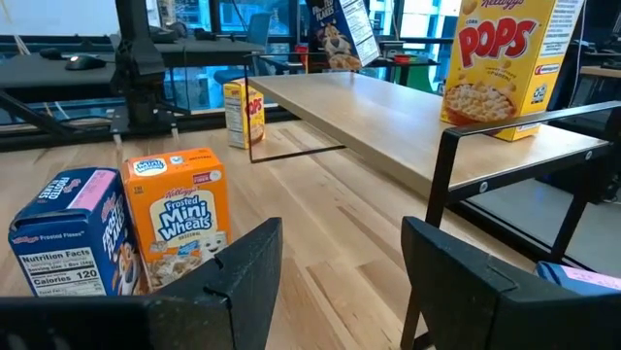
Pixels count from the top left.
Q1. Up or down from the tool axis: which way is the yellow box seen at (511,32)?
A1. Up

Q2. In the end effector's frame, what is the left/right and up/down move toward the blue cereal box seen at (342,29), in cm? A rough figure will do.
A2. 2 centimeters right, then 9 centimeters up

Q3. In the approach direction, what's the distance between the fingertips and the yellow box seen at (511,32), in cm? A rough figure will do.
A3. Approximately 16 centimeters

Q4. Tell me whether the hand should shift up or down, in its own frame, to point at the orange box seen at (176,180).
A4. Down

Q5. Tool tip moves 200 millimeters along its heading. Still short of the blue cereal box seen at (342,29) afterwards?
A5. Yes

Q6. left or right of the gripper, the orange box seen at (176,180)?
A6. Left

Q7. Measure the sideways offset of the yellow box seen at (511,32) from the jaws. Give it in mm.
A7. 135 millimeters right

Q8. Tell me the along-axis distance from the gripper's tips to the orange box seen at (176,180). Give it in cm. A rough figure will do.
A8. Approximately 13 centimeters

